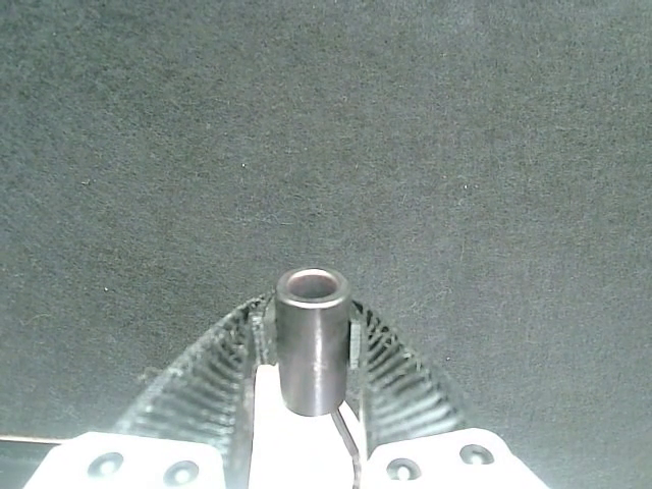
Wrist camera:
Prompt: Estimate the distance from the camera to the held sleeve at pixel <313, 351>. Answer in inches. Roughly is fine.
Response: 5 in

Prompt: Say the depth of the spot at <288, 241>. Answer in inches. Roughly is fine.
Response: 9 in

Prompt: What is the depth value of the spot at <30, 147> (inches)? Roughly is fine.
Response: 8 in

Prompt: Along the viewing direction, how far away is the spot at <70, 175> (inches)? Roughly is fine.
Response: 9 in

